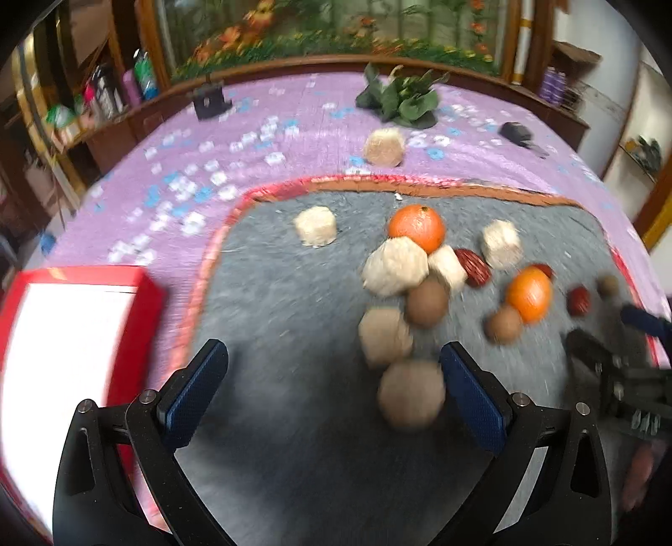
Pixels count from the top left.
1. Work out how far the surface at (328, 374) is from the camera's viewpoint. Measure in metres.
0.119 metres
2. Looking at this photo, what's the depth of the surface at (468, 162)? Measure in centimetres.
23.7 centimetres
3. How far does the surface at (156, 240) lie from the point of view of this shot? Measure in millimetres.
188 millimetres
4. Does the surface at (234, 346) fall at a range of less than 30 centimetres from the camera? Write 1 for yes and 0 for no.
1
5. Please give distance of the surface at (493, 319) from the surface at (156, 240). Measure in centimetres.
25.8 centimetres
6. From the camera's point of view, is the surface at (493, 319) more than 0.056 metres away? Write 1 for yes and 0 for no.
1
